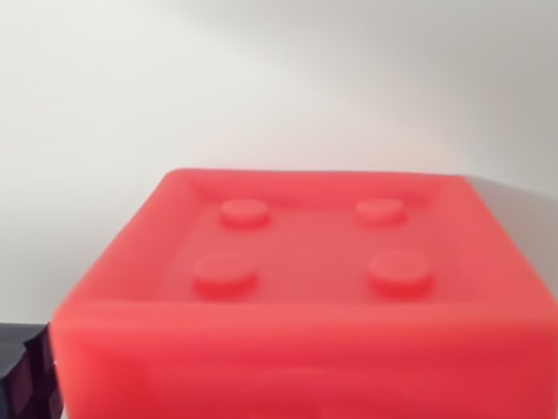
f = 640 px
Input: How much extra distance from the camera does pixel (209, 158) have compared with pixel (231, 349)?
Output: It's 4.6 cm deeper.
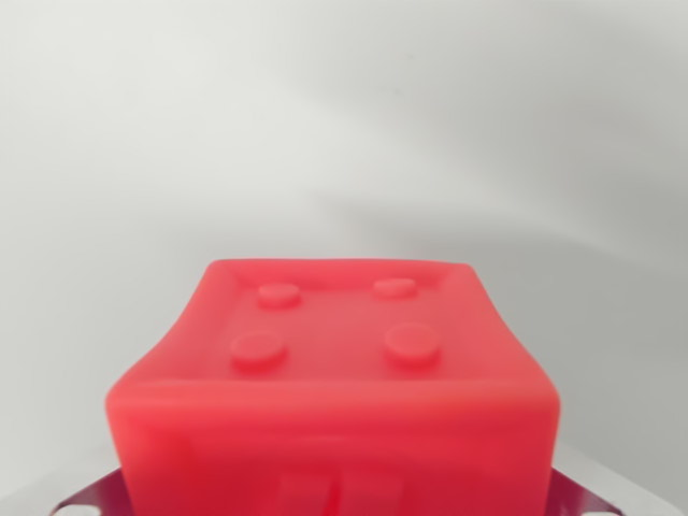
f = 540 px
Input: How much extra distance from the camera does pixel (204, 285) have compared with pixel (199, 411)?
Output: It's 3.0 cm deeper.
